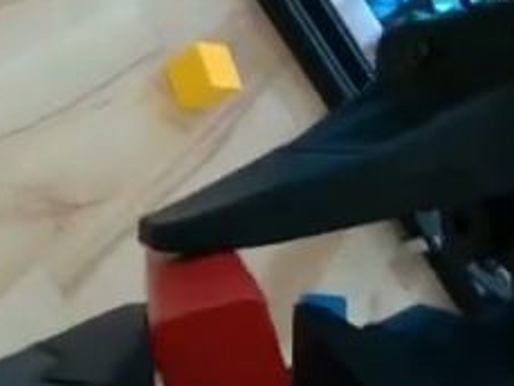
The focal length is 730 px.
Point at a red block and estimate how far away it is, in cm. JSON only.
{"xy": [216, 339], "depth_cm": 9.2}
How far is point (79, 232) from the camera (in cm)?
35.6
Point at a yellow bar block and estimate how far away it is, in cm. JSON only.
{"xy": [205, 81], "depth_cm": 43.1}
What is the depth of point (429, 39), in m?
0.140
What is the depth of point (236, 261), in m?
0.110
